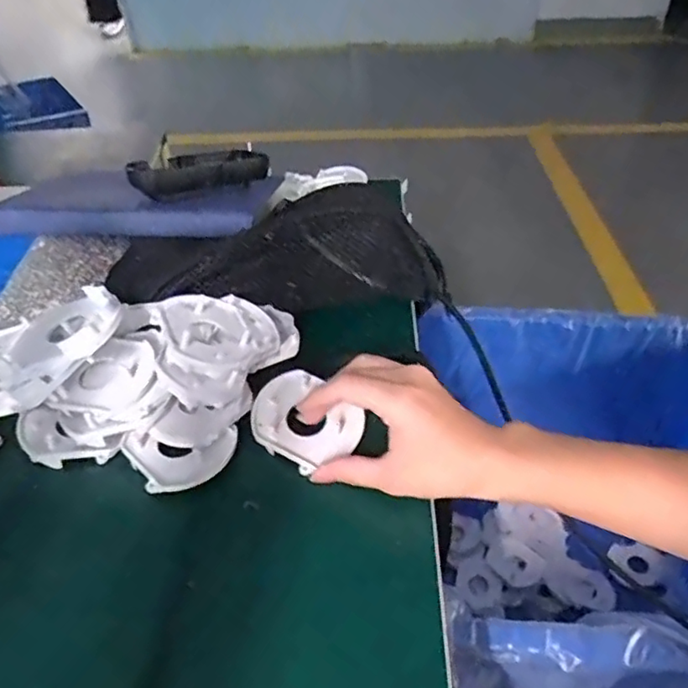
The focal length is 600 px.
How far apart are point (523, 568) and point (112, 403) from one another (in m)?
0.60

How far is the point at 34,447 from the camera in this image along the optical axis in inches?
14.78

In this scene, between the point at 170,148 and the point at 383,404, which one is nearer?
the point at 383,404

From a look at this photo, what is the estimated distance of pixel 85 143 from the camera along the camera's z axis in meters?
1.62

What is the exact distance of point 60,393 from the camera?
1.221 feet

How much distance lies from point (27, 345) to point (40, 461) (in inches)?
2.88

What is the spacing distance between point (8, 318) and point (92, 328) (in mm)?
165

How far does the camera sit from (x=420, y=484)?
34.0 cm

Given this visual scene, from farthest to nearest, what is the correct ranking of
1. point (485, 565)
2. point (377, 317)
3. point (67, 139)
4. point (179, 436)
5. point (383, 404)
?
point (67, 139), point (485, 565), point (377, 317), point (179, 436), point (383, 404)

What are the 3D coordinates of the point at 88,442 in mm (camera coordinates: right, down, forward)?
(-159, 61, 371)

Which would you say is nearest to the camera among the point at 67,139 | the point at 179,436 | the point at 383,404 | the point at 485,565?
the point at 383,404

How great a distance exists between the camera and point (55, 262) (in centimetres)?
49.2

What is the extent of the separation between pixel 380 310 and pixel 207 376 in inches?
5.90

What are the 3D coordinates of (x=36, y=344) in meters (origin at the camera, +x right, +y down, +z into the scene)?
(-0.190, 0.000, 0.370)

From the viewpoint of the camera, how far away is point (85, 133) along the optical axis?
1613mm

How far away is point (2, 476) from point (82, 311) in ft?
0.37

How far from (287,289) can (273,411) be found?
0.363ft

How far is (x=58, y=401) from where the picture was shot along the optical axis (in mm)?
372

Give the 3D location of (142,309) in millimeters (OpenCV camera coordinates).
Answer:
(-136, -23, 402)

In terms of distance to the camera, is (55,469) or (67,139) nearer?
(55,469)

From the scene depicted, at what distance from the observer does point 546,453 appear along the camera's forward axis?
34.3 cm

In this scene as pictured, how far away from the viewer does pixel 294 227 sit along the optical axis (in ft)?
1.49
